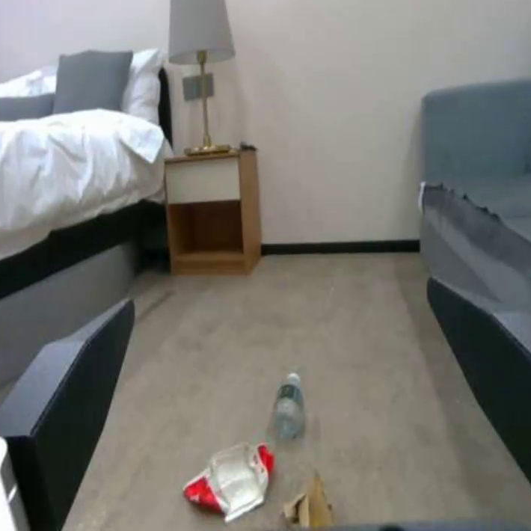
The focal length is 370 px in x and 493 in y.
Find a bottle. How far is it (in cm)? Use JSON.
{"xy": [289, 408], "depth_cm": 72.7}
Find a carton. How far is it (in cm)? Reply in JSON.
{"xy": [230, 483], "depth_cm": 61.6}
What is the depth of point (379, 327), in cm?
116.6
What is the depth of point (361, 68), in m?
1.78
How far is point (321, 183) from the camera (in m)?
1.93
